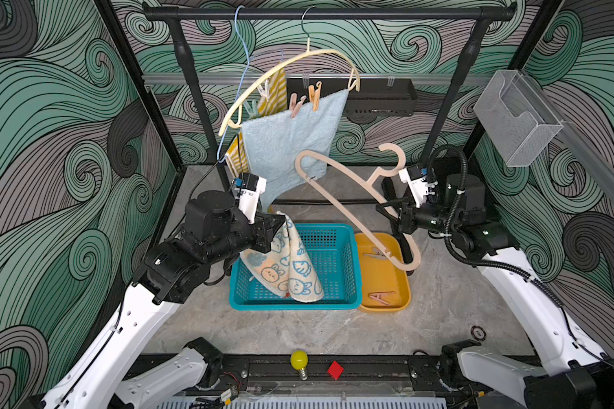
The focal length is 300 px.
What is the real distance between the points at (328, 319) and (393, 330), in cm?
18.4
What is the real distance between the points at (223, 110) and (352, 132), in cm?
49.8
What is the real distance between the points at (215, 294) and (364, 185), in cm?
55.3
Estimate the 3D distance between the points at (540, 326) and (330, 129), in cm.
57.4
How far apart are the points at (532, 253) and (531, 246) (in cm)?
2.2
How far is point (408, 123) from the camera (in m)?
1.134
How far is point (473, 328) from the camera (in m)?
0.823
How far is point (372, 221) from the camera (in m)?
1.057
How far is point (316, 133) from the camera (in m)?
0.775
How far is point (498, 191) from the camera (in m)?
1.041
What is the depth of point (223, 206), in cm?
45.2
